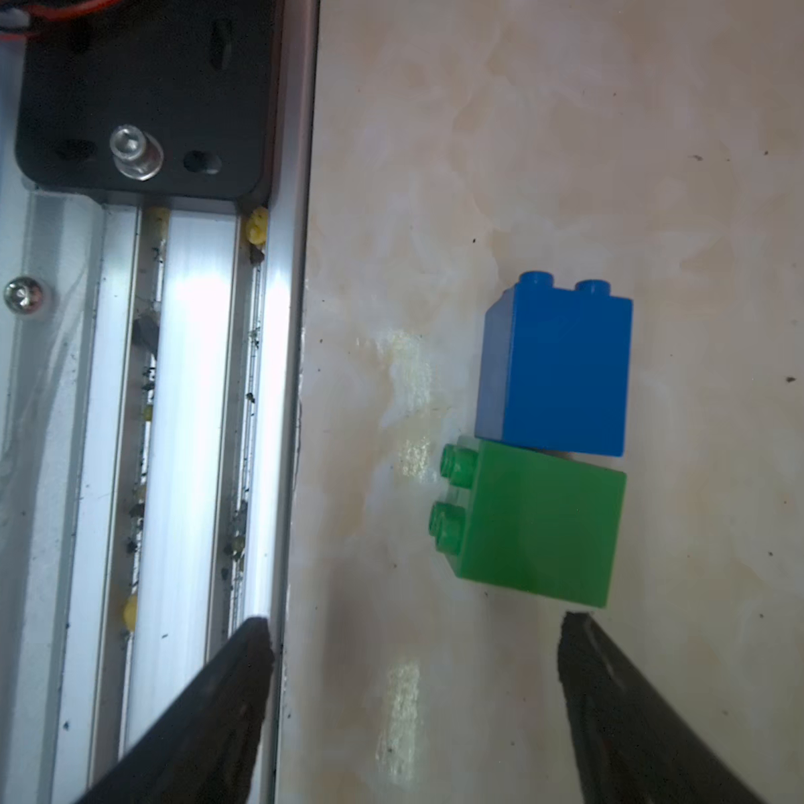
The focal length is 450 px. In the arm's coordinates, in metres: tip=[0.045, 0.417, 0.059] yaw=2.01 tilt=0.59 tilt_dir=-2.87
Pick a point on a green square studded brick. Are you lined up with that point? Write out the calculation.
Green square studded brick: at (526, 514)
Going straight down, the gripper lands at: (398, 582)
Offset right in the image ~ 0.030 m
Offset up in the image ~ 0.024 m
Image right, in the arm's axes = (cos(yaw), sin(yaw)) = (cos(2.01), sin(2.01)) = (-0.425, 0.905)
Image up, in the arm's axes = (-sin(yaw), cos(yaw)) = (-0.905, -0.425)
Move = offset right * image right + offset up * image up = 0.030 * (-0.425, 0.905) + 0.024 * (-0.905, -0.425) = (-0.034, 0.017) m
Goal = tip + move = (0.045, 0.417) + (-0.034, 0.017) = (0.011, 0.434) m
Distance to move = sqrt((-0.034)**2 + 0.017**2) = 0.038 m
Lined up (within 0.02 m)? 0.038 >= 0.02, so no
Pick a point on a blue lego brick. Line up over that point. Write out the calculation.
Blue lego brick: at (558, 336)
Going straight down, the gripper lands at: (398, 582)
Offset right in the image ~ 0.037 m
Offset up in the image ~ 0.065 m
Image right, in the arm's axes = (cos(yaw), sin(yaw)) = (cos(2.01), sin(2.01)) = (-0.425, 0.905)
Image up, in the arm's axes = (-sin(yaw), cos(yaw)) = (-0.905, -0.425)
Move = offset right * image right + offset up * image up = 0.037 * (-0.425, 0.905) + 0.065 * (-0.905, -0.425) = (-0.075, 0.006) m
Goal = tip + move = (0.045, 0.417) + (-0.075, 0.006) = (-0.030, 0.423) m
Distance to move = sqrt((-0.075)**2 + 0.006**2) = 0.075 m
Lined up before moving (within 0.02 m)? 0.075 >= 0.02, so no
